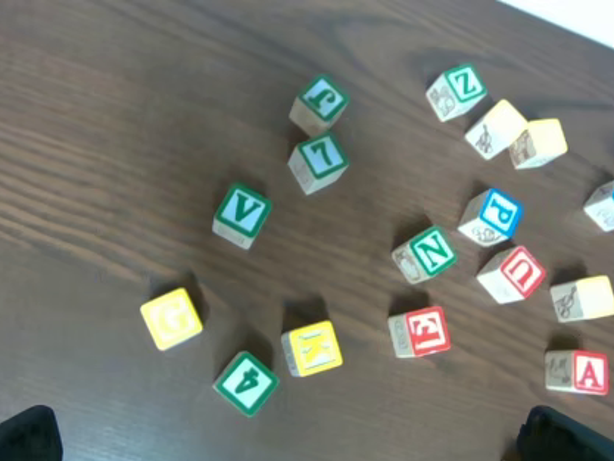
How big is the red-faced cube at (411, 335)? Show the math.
Physical size ≈ 3.8 cm
Edge pixels: (391, 340), (444, 327)
Size in the image = √((444 − 391)² + (340 − 327)²) = 55 px
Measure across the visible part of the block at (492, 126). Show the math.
Physical size ≈ 2.9 cm
Edge pixels: (483, 117), (510, 143)
Size in the image = √((510 − 483)² + (143 − 117)²) = 37 px
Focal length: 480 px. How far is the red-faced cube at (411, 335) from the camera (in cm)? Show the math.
Depth = focal length × physical size / size in the image = 480 × 3.8 / 55 = 33.2 cm
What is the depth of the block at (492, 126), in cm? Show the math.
Depth = focal length × physical size / size in the image = 480 × 2.9 / 37 = 37.6 cm
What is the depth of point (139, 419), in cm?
31.2
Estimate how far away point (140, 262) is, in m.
0.332
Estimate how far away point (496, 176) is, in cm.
40.5
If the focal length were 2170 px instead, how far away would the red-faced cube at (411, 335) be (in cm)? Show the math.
Depth = focal length × physical size / size in the image = 2170 × 3.8 / 55 = 149.9 cm
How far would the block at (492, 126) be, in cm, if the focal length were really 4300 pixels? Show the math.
Depth = focal length × physical size / size in the image = 4300 × 2.9 / 37 = 337.0 cm
